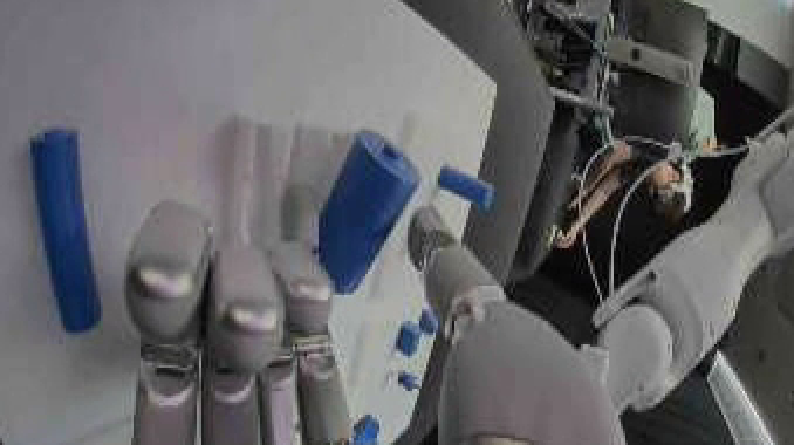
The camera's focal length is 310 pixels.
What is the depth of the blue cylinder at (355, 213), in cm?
13.7
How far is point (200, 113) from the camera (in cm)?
9.9
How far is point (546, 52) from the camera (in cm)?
103.6
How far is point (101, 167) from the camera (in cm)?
7.9
